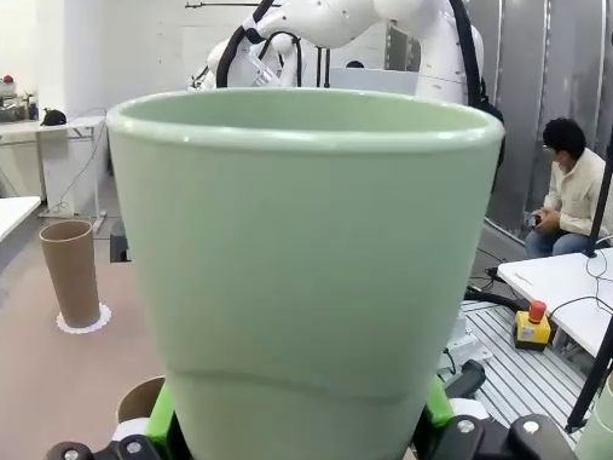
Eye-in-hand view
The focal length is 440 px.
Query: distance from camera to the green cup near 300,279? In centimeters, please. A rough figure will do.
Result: approx. 6 cm
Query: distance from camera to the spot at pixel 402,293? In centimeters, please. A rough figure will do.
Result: approx. 7 cm
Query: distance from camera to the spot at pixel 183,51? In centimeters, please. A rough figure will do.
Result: approx. 424 cm
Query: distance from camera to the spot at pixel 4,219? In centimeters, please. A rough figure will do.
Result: approx. 102 cm
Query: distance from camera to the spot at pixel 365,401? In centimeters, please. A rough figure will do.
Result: approx. 8 cm
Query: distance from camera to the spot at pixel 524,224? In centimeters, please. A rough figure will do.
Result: approx. 320 cm
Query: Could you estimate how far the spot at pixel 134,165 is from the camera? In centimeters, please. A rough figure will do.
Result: approx. 6 cm
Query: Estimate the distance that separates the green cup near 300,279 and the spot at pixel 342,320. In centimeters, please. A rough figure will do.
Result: approx. 1 cm
